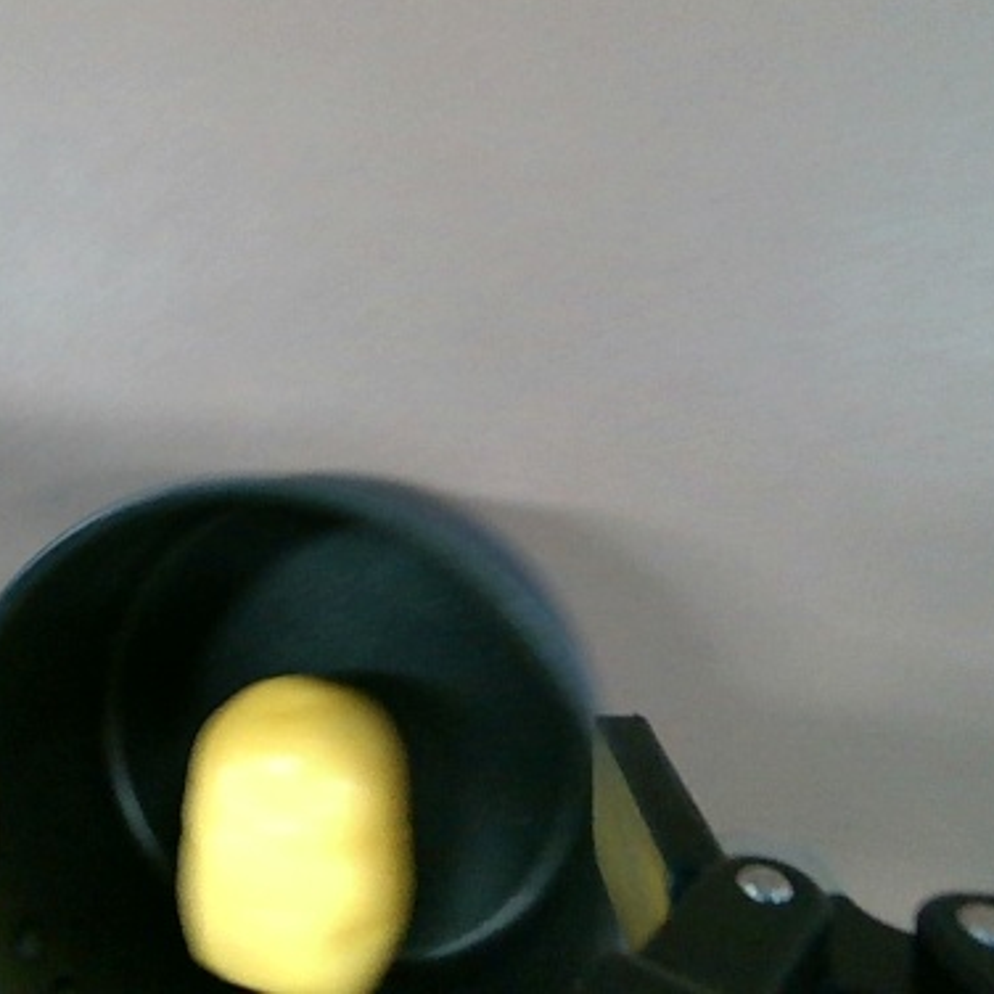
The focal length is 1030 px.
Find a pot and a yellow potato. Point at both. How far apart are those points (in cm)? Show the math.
Pot: at (40, 786), depth ≈ 28.7 cm
Yellow potato: at (294, 839), depth ≈ 26.4 cm
Offset across the image ≈ 7.3 cm
Depth offset = 28.7 - 26.4 = 2.3 cm
Straight-line distance = √(offset across the image² + depth offset²) = √(7.3² + 2.3²) = 7.7 cm
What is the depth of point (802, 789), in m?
0.284
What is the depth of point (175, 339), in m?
0.332
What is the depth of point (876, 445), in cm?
28.3
